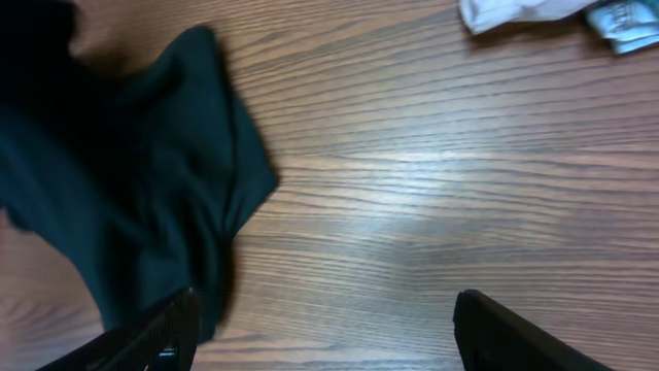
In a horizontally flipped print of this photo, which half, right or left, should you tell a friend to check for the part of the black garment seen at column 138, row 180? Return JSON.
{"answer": "right"}
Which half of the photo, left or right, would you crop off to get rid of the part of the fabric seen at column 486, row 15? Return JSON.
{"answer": "right"}
